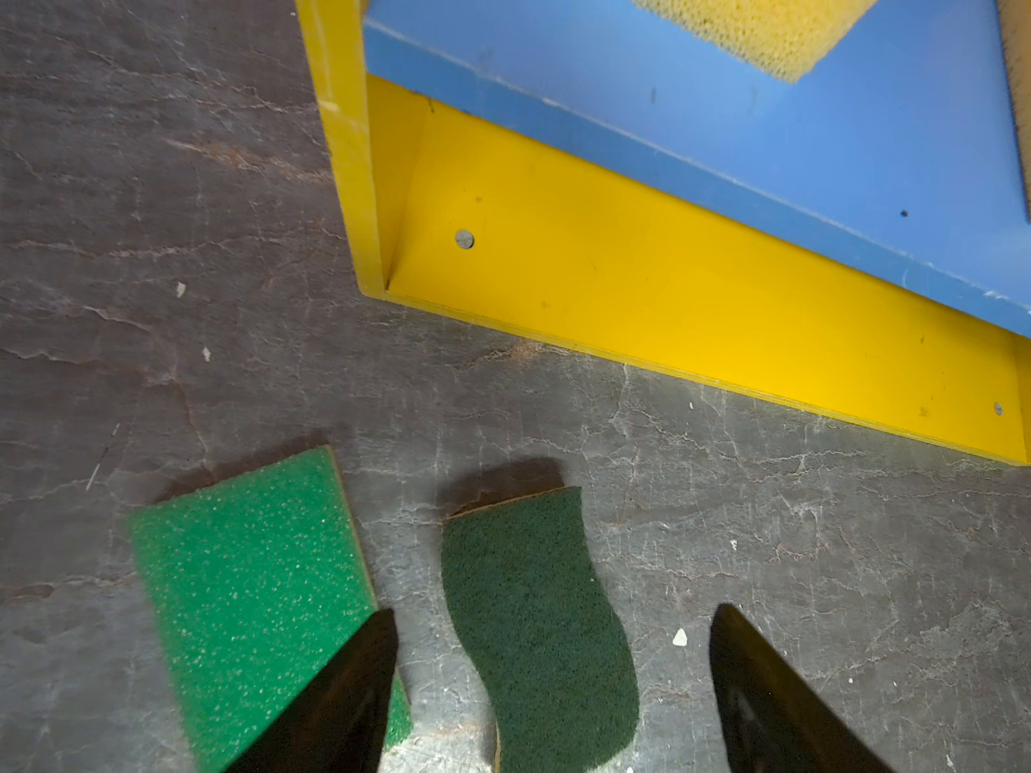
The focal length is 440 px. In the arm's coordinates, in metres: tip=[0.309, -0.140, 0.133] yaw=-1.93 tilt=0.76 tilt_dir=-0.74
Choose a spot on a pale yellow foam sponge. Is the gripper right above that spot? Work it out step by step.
Pale yellow foam sponge: pixel (779, 33)
Going straight down, the gripper lands at: (474, 559)
Error right in the picture ≈ 0.051 m
Error up in the picture ≈ 0.135 m
Picture right, in the arm's axes = (cos(yaw), sin(yaw)) = (cos(-1.93), sin(-1.93)) = (-0.352, -0.936)
Picture up, in the arm's axes = (-sin(yaw), cos(yaw)) = (0.936, -0.352)
Move = error right × picture right + error up × picture up = 0.051 × (-0.352, -0.936) + 0.135 × (0.936, -0.352) = (0.108, -0.095) m
Target = tip + move = (0.309, -0.140) + (0.108, -0.095) = (0.417, -0.235) m
Distance to move = √(0.108² + (-0.095)²) = 0.144 m
Lined up (within 0.02 m)? 0.144 ≥ 0.02, so no
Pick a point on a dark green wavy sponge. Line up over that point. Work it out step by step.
Dark green wavy sponge: pixel (539, 626)
Going straight down, the gripper lands at: (474, 559)
Error right in the picture ≈ 0.029 m
Error up in the picture ≈ -0.026 m
Picture right, in the arm's axes = (cos(yaw), sin(yaw)) = (cos(-1.93), sin(-1.93)) = (-0.352, -0.936)
Picture up, in the arm's axes = (-sin(yaw), cos(yaw)) = (0.936, -0.352)
Move = error right × picture right + error up × picture up = 0.029 × (-0.352, -0.936) + (-0.026) × (0.936, -0.352) = (-0.035, -0.018) m
Target = tip + move = (0.309, -0.140) + (-0.035, -0.018) = (0.274, -0.158) m
Distance to move = √((-0.035)² + (-0.018)²) = 0.039 m
Lined up to begin with (within 0.02 m)? 0.039 ≥ 0.02, so no
